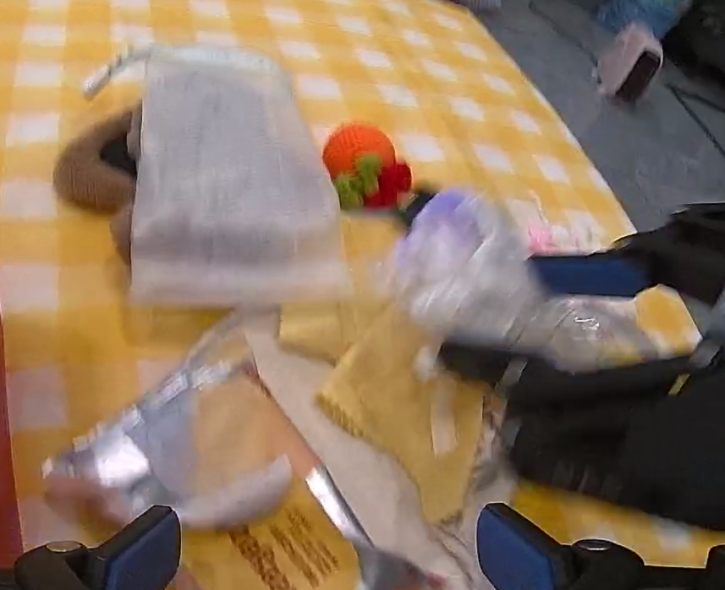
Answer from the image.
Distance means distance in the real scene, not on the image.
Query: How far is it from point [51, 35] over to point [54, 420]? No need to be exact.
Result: about 28 centimeters
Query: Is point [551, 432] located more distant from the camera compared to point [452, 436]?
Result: no
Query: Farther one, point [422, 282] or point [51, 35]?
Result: point [51, 35]
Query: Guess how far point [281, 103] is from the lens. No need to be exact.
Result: about 30 centimeters
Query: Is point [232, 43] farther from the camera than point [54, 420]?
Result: yes
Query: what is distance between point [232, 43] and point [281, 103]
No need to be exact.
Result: about 16 centimeters
